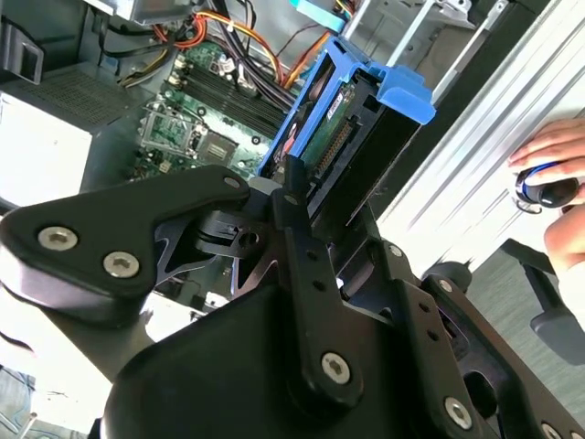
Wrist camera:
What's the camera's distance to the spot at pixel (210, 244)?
107mm
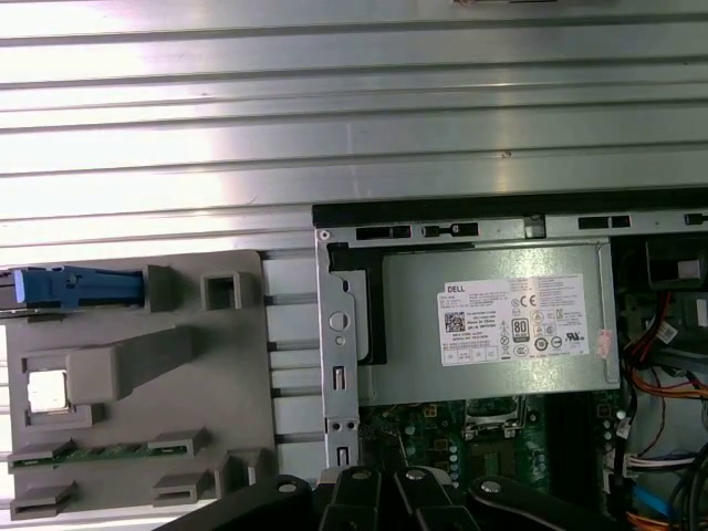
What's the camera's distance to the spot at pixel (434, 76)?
389mm
